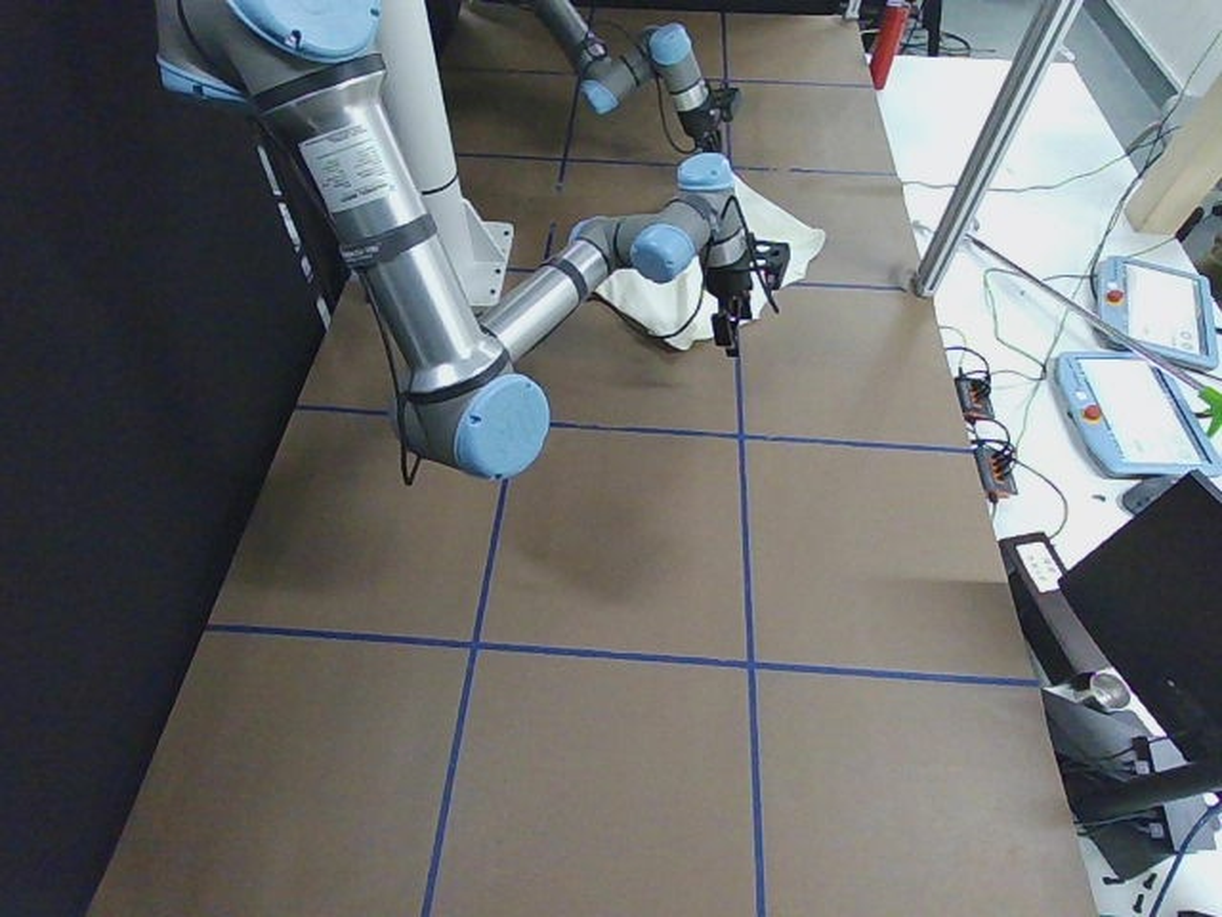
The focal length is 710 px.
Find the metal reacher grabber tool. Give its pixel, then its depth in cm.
(1209, 409), 132.9 cm
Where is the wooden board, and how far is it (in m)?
(1186, 176), 1.600 m
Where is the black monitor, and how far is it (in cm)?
(1154, 589), 86.0 cm
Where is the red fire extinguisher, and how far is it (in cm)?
(892, 33), 196.8 cm
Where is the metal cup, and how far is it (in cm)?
(1112, 690), 106.2 cm
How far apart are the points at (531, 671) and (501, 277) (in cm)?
81.2
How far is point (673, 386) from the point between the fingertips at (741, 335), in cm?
16.5
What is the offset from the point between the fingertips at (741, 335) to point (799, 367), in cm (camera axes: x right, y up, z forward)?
13.1, -4.2, 12.1
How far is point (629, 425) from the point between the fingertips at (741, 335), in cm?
24.9
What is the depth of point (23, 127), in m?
0.70
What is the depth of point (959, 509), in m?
1.15
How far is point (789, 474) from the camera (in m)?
1.19
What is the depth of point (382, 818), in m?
0.89
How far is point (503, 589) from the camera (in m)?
1.07
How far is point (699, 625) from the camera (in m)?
1.04
